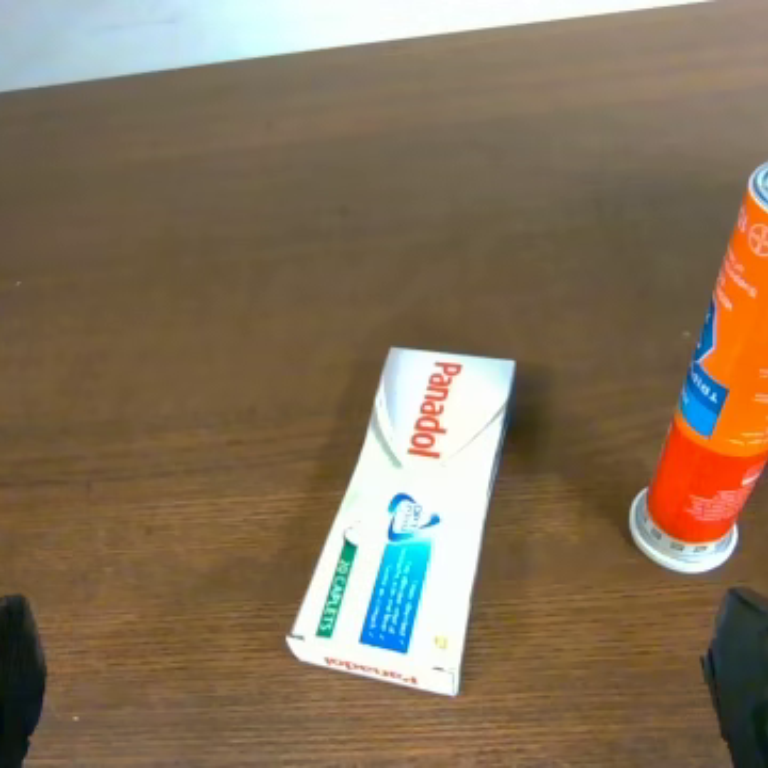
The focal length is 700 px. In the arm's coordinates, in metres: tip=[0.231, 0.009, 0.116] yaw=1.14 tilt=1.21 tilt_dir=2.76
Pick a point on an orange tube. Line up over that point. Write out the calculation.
Orange tube: pixel (764, 353)
Going straight down, the gripper lands: below the picture
Offset right in the picture ≈ 0.086 m
Offset up in the picture ≈ 0.075 m
Picture right, in the arm's axes = (cos(yaw), sin(yaw)) = (cos(1.14), sin(1.14)) = (0.418, 0.909)
Picture up, in the arm's axes = (-sin(yaw), cos(yaw)) = (-0.909, 0.418)
Move = offset right × picture right + offset up × picture up = 0.086 × (0.418, 0.909) + 0.075 × (-0.909, 0.418) = (-0.032, 0.110) m
Goal = tip + move = (0.231, 0.009) + (-0.032, 0.110) = (0.199, 0.119) m
Length of the move = √((-0.032)² + 0.110²) = 0.115 m
Lined up to begin with (within 0.02 m)? 0.115 ≥ 0.02, so no
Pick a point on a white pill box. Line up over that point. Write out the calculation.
White pill box: pixel (412, 523)
Going straight down, the gripper lands: below the picture
Offset right in the picture ≈ -0.001 m
Offset up in the picture ≈ 0.079 m
Picture right, in the arm's axes = (cos(yaw), sin(yaw)) = (cos(1.14), sin(1.14)) = (0.418, 0.909)
Picture up, in the arm's axes = (-sin(yaw), cos(yaw)) = (-0.909, 0.418)
Move = offset right × picture right + offset up × picture up = -0.001 × (0.418, 0.909) + 0.079 × (-0.909, 0.418) = (-0.072, 0.032) m
Goal = tip + move = (0.231, 0.009) + (-0.072, 0.032) = (0.159, 0.041) m
Length of the move = √((-0.072)² + 0.032²) = 0.079 m
Lined up to begin with (within 0.02 m)? 0.079 ≥ 0.02, so no
